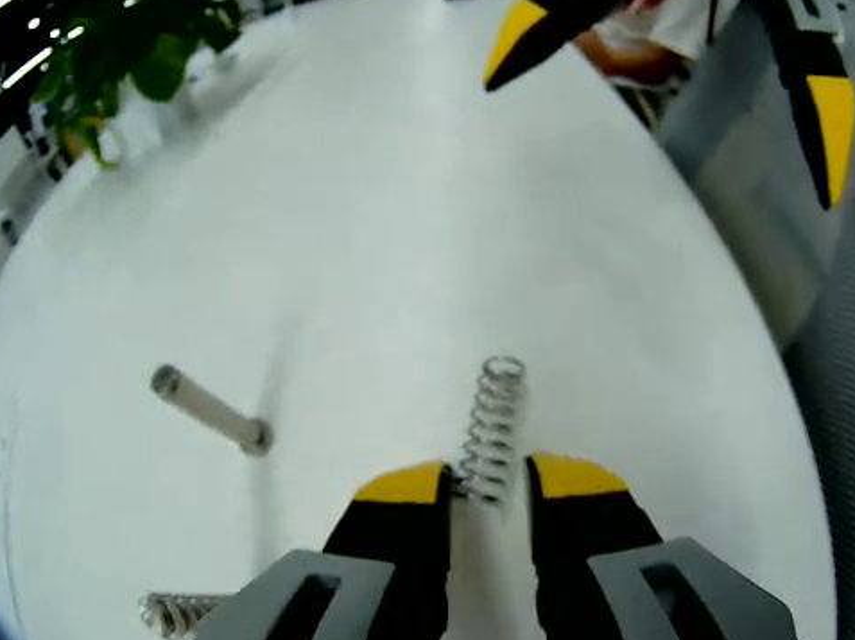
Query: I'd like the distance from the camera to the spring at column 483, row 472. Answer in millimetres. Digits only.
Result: 119
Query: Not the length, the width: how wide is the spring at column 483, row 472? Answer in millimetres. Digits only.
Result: 15
